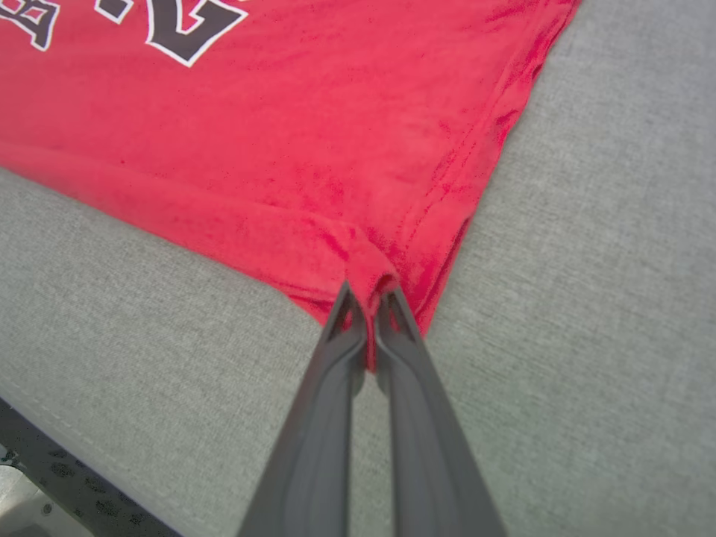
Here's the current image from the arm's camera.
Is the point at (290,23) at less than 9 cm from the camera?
No.
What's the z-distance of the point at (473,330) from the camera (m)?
Estimated at 0.137 m.
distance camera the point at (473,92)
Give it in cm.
Roughly 16.5 cm from the viewpoint.
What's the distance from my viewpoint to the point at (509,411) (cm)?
12.9 cm from the camera.
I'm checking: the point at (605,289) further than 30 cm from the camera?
No.
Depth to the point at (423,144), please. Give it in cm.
Maybe 15.7 cm.
